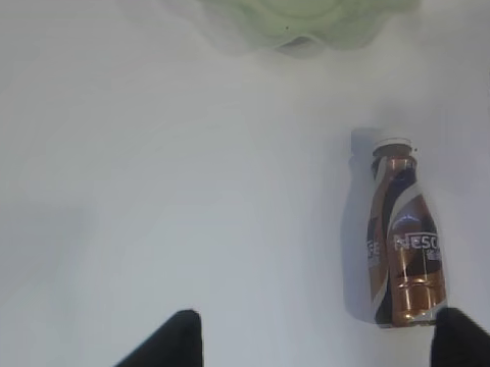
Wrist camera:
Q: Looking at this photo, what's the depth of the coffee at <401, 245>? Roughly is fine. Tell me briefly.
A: Its depth is about 38 cm.
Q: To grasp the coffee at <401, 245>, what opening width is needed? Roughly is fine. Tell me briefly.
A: Best guess: 6 cm.
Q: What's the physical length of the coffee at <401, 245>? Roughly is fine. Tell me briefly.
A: 15 cm.
